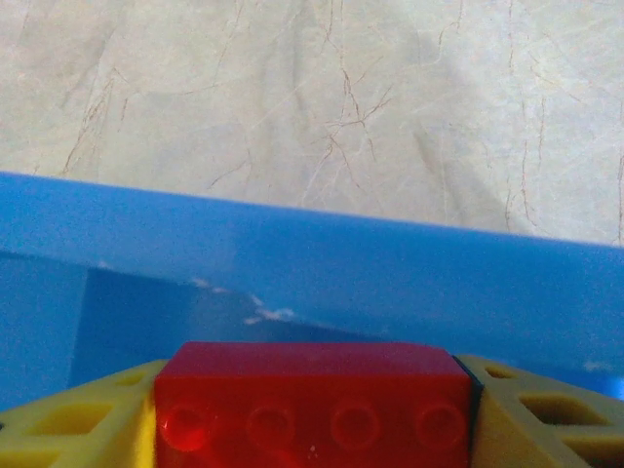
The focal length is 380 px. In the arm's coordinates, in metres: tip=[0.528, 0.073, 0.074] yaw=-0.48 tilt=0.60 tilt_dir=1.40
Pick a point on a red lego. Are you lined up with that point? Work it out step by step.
Red lego: pixel (241, 405)
Where the gripper would land if lowered vertically: (313, 379)
Error right in the picture ~ -0.009 m
Error up in the picture ~ 0.001 m
Picture right, in the arm's axes = (cos(yaw), sin(yaw)) = (cos(-0.48), sin(-0.48)) = (0.887, -0.462)
Picture up, in the arm's axes = (-sin(yaw), cos(yaw)) = (0.462, 0.887)
Move = error right * picture right + error up * picture up = -0.009 * (0.887, -0.462) + 0.001 * (0.462, 0.887) = (-0.008, 0.005) m
New position = tip + move = (0.528, 0.073) + (-0.008, 0.005) = (0.520, 0.078) m
Distance to move = sqrt((-0.008)**2 + 0.005**2) = 0.009 m
Lined up (within 0.02 m)? 0.009 < 0.02, so yes
